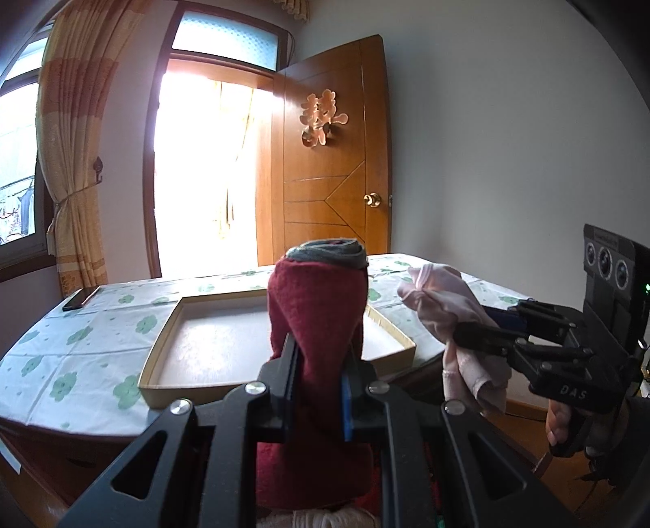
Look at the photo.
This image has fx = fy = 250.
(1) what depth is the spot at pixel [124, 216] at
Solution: Approximately 34.1 in
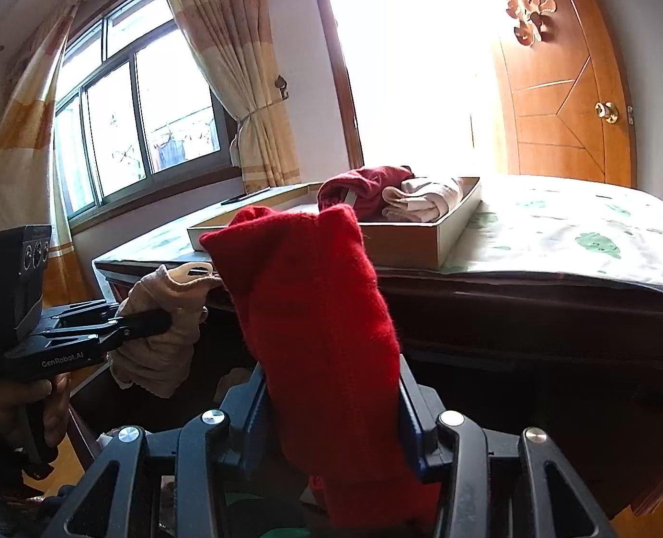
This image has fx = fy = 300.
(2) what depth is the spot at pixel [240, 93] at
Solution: Approximately 43.0 in
